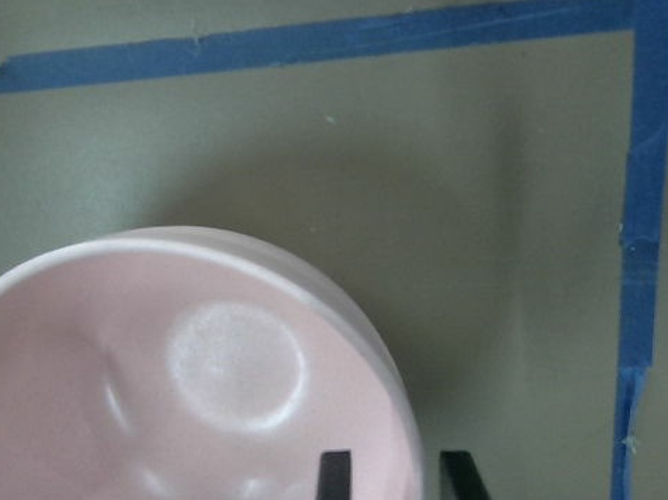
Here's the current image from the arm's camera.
### depth of point x=151, y=368
In millimeters, please. Roughly is fine.
199

### depth of point x=131, y=268
In millimeters, please. Roughly is fine.
174

### Where along the depth axis is point x=215, y=173, counting from the camera (millimeters)? Roughly is fine.
188

